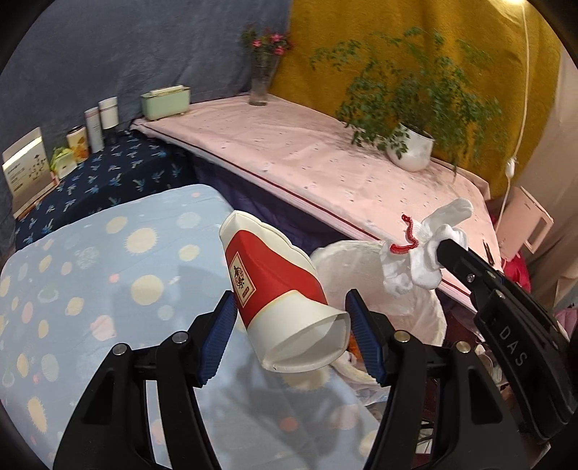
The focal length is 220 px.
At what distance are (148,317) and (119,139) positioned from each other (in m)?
0.89

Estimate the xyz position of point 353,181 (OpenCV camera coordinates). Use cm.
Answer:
(15.4, -12.8, 51.3)

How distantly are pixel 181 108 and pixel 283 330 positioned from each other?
3.098 feet

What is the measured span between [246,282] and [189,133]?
0.63 m

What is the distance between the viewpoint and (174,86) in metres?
0.64

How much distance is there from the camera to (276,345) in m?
0.08

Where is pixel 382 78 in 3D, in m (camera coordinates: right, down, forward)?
(0.347, -0.580, 0.626)

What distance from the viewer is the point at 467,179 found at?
0.70m

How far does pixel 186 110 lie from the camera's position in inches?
29.23

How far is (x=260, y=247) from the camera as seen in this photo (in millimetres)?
119

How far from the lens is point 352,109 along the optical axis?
0.61m

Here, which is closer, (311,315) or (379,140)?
(311,315)

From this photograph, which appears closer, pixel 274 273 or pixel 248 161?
pixel 274 273

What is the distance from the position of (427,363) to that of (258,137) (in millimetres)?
678

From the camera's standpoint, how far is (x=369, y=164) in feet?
1.99

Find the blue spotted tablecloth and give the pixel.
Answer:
[90, 271]

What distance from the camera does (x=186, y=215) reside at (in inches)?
15.39

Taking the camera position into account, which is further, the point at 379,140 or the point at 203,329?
the point at 379,140
